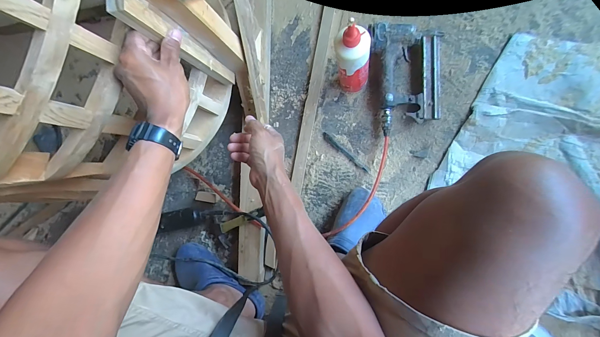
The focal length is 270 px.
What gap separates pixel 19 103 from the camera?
27.4 cm

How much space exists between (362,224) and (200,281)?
379 mm

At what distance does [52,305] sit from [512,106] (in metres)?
0.79

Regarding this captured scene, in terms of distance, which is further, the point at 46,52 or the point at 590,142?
the point at 590,142

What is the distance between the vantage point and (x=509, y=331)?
8.80 inches

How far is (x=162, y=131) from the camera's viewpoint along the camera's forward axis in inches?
13.04

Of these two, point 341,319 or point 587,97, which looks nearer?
point 341,319

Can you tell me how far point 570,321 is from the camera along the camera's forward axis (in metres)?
0.53

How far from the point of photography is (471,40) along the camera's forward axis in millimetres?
611

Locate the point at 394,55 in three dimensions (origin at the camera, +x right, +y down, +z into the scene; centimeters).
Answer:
(21.2, -25.5, 60.2)

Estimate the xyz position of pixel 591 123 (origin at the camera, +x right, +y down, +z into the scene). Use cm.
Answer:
(60.6, -9.4, 55.7)

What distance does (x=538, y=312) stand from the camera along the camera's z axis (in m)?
0.22

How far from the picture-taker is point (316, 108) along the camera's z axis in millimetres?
661

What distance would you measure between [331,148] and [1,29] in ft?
1.98

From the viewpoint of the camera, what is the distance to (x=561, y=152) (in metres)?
0.57

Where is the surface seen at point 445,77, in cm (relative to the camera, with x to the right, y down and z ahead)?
(33.4, -20.8, 61.6)

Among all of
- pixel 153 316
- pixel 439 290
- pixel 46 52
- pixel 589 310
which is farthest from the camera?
pixel 589 310

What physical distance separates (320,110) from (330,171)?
15.1cm

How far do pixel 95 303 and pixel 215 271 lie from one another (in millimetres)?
410

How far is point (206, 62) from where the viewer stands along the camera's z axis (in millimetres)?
458

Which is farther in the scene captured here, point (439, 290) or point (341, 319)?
point (341, 319)

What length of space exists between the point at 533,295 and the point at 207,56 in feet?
1.69

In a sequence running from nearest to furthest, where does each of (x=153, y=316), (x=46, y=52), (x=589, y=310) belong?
(x=46, y=52) → (x=153, y=316) → (x=589, y=310)
